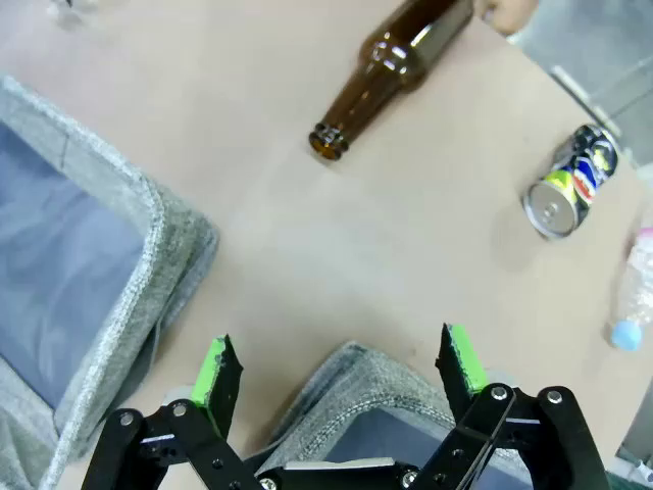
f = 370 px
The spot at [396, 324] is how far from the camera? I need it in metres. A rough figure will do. It's roughly 0.26 metres from the lens.
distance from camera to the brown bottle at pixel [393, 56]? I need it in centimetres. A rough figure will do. It's about 23 centimetres away.
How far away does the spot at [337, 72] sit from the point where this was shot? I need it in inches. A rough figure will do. Looks like 11 inches.
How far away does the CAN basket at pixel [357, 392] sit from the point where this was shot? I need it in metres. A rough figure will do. It's roughly 0.16 metres from the lens.
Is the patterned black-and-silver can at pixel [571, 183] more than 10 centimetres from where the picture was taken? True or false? true
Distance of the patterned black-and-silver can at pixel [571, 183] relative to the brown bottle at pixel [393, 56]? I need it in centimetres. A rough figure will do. roughly 16 centimetres
